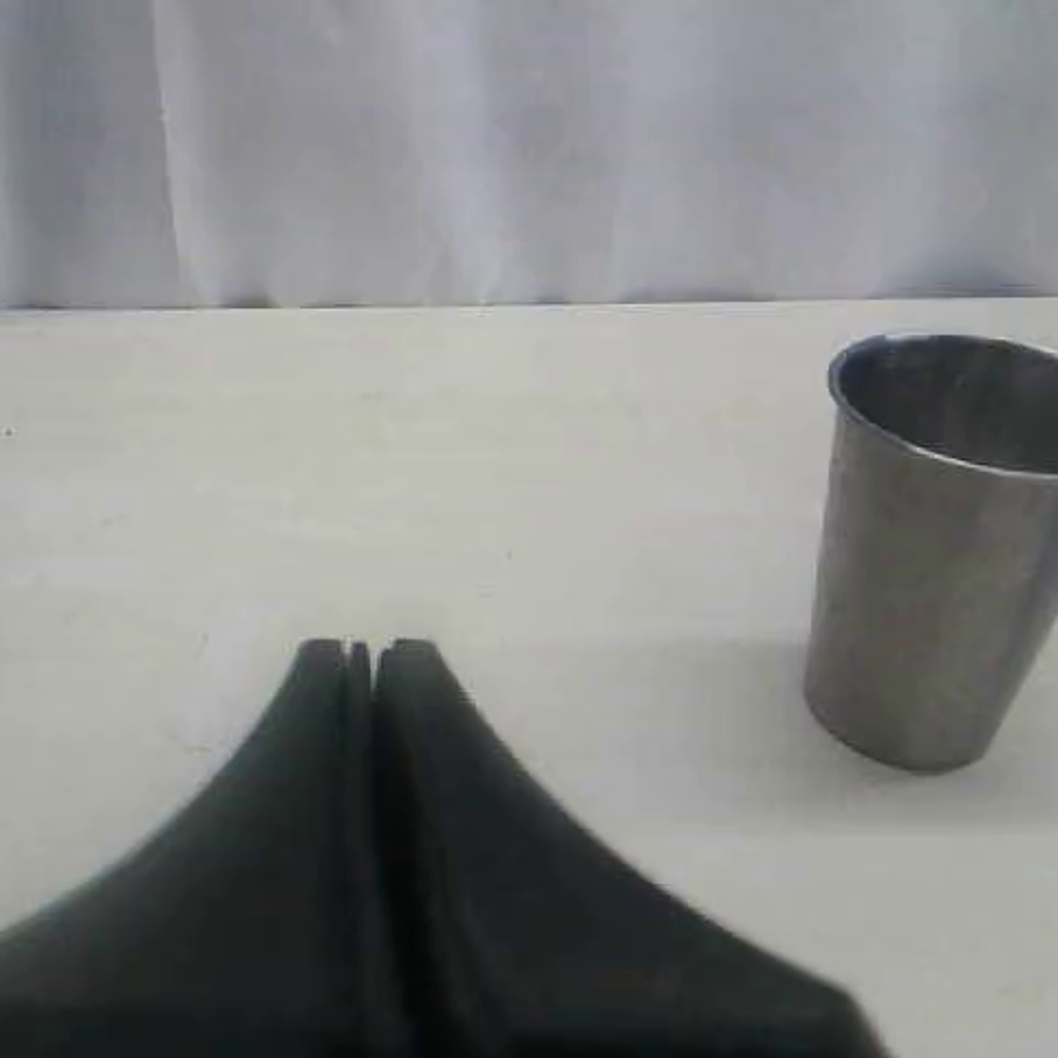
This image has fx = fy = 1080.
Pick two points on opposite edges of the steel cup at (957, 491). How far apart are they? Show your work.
Real size ~ 13.8 cm
Opposite edges: (935, 771), (970, 336)
Size in the image = sqrt((970 - 935)**2 + (771 - 336)**2) = 436 px
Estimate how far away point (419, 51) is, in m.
0.58
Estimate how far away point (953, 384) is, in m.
0.35
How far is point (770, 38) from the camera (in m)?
0.58
